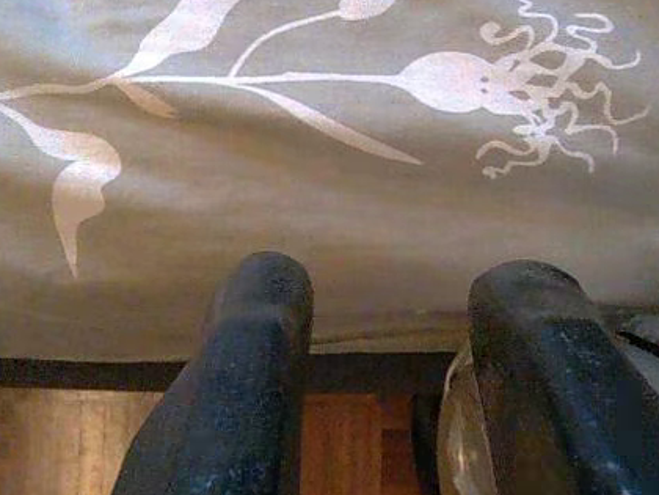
Along the camera's viewing axis, the surface at (204, 27) is 18.5cm out.
The surface at (485, 381) lies at a distance from the surface at (105, 404) of about 62.0cm.
In this image, the surface at (105, 404) is behind the surface at (570, 143) by roughly 46.1cm.
